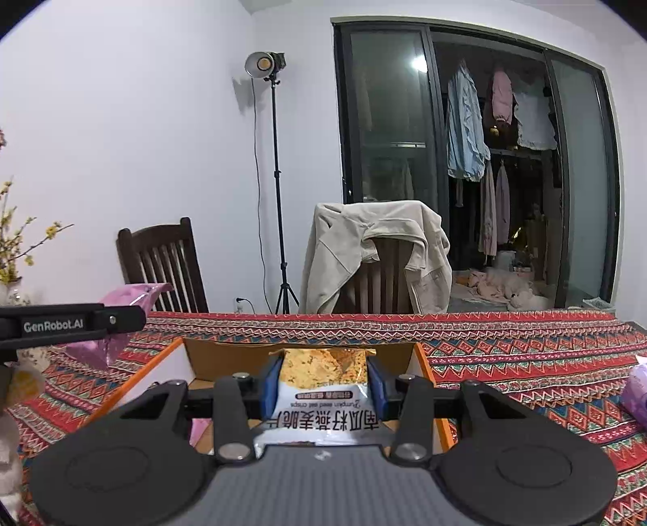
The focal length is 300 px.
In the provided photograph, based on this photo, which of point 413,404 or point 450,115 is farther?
point 450,115

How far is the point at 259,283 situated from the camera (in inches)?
71.20

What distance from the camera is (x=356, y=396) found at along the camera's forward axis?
0.356 feet

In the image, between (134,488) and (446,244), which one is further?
(446,244)

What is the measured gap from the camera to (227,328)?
58.8 cm

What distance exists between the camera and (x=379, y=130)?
174.7cm

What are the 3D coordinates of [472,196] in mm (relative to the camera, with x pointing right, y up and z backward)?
(1555, 1006, -2758)

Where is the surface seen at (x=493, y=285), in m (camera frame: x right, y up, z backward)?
(1.858, 0.070, -2.930)

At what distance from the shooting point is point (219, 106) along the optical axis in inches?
51.41

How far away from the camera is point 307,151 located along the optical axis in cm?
167.5

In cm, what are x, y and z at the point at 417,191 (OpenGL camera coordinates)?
(61.6, 67.1, -185.2)

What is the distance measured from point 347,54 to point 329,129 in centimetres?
60.5

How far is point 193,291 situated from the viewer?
1.140m

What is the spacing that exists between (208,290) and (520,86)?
9.972ft

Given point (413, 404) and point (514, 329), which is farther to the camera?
point (514, 329)

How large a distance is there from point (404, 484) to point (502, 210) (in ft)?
10.658

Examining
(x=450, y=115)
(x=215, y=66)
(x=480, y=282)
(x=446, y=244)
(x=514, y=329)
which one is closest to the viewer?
(x=514, y=329)

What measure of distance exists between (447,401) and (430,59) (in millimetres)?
2206

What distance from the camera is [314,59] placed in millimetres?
1509

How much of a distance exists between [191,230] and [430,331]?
101.1 centimetres

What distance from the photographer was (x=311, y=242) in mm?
1157

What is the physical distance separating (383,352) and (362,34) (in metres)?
2.173

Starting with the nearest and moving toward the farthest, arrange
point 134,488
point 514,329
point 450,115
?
point 134,488 → point 514,329 → point 450,115
